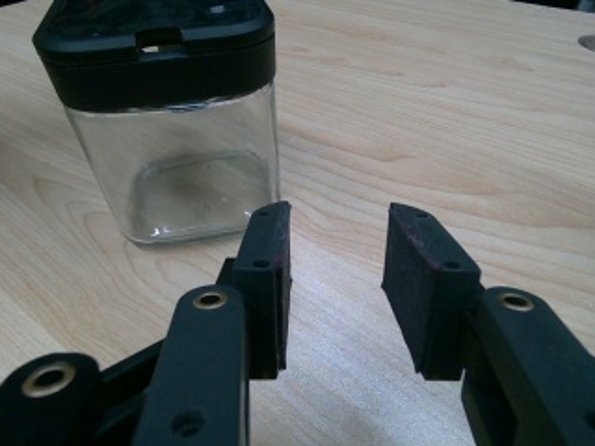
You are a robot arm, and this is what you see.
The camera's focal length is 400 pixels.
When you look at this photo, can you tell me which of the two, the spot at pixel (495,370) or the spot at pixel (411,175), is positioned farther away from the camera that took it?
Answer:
spot at pixel (411,175)
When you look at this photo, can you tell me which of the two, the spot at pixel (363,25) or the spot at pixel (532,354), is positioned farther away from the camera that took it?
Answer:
spot at pixel (363,25)
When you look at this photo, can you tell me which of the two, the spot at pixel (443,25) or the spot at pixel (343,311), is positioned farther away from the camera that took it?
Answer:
spot at pixel (443,25)
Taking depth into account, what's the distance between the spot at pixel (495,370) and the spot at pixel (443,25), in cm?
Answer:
38.9
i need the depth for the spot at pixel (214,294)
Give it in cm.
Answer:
7.1
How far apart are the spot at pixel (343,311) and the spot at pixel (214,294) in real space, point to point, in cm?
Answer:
8.7
